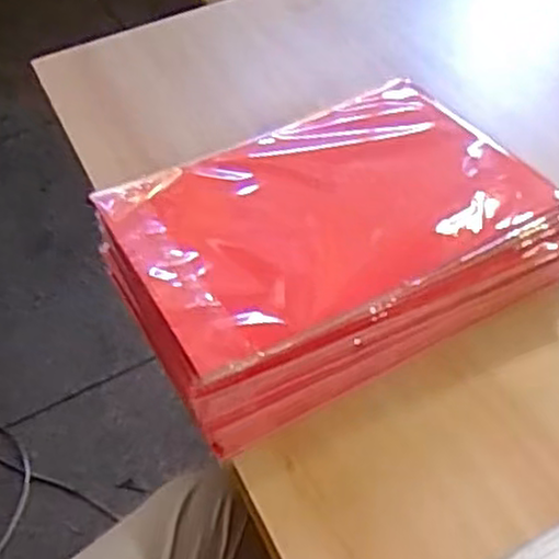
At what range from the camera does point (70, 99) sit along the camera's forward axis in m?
0.884

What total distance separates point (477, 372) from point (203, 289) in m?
0.203

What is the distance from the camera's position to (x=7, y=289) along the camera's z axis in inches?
69.84

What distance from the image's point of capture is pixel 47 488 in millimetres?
1427

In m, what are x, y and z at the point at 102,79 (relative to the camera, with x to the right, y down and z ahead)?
(-0.202, -0.228, 0.913)

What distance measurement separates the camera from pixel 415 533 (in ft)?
1.621

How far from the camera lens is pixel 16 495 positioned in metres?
1.442

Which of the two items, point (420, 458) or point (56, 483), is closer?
point (420, 458)

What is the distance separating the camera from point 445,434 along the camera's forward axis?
0.537 meters

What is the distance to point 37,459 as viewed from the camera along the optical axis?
1.447 metres

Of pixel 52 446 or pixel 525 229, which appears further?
pixel 52 446

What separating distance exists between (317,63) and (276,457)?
51.4cm

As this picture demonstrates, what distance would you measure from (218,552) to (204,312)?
0.219 metres

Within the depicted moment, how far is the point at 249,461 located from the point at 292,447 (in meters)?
0.031

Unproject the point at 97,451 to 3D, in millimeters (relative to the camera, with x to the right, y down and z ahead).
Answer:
(-327, 307, 1445)

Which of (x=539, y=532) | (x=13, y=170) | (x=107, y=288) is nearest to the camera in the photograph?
(x=539, y=532)

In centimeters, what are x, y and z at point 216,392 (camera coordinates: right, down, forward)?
(-4.0, 7.2, 51.4)

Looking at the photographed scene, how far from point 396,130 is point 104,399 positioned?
3.334 ft

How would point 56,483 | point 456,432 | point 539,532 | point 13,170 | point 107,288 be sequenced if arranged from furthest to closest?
point 13,170 → point 107,288 → point 56,483 → point 456,432 → point 539,532

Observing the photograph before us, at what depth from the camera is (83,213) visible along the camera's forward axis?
187.4cm

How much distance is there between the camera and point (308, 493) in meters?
0.517

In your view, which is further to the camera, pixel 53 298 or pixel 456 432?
pixel 53 298

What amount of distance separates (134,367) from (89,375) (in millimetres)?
97
